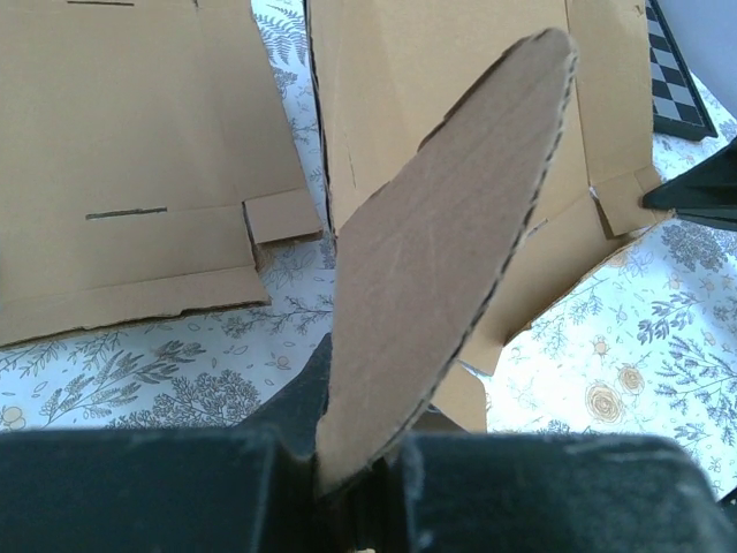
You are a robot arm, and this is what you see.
The z-distance from the camera to the surface at 20,409 is 308 millimeters.
From the lens, the surface at 552,264 is about 424 millimeters away.
Measured from the camera, the farther of the surface at 30,387 and the surface at 719,351 is the surface at 719,351.
The surface at 214,112 is at a depth of 458 millimeters.
The distance of the surface at 717,93 from the surface at 27,346 is about 902 millimeters.
In the comparison between the surface at 27,346 and the surface at 717,93, the closer to the camera is the surface at 27,346.
distance from the surface at 214,112 to the surface at 30,387 is roughly 277 millimeters
